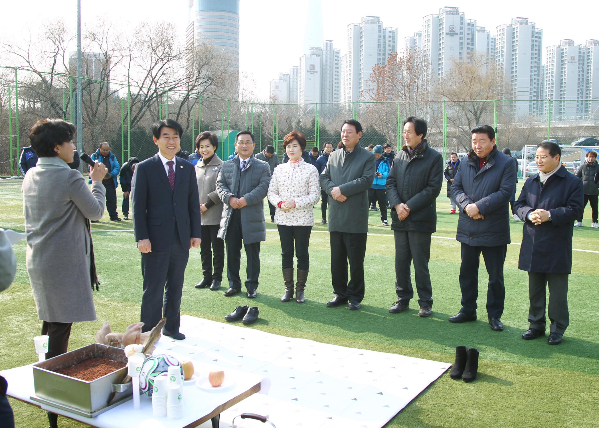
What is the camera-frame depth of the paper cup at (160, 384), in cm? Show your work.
Edges: (160, 374), (160, 396)
Actual span across the line of sight ≈ 10.3 cm
Apparent span = 396 - 374 = 22 px
Focal length ≈ 450 px
Distance from the camera = focal length × actual span / apparent span = 450 × 10.3 / 22 = 210.7 cm
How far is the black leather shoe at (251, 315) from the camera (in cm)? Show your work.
Edges: (256, 306), (246, 324)
Actual span across the line of sight ≈ 20.3 cm
Apparent span = √((256 - 246)² + (324 - 306)²) = 21 px
Distance from the camera = focal length × actual span / apparent span = 450 × 20.3 / 21 = 435.0 cm
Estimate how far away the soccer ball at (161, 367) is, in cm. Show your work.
Edges: (139, 388), (181, 365)
Actual span across the line of sight ≈ 23.6 cm
Apparent span = √((181 - 139)² + (388 - 365)²) = 48 px
Distance from the camera = focal length × actual span / apparent span = 450 × 23.6 / 48 = 221.2 cm
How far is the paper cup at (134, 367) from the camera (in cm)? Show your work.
Edges: (135, 355), (135, 377)
Actual span across the line of sight ≈ 10.9 cm
Apparent span = 377 - 355 = 22 px
Distance from the camera = focal length × actual span / apparent span = 450 × 10.9 / 22 = 223.0 cm
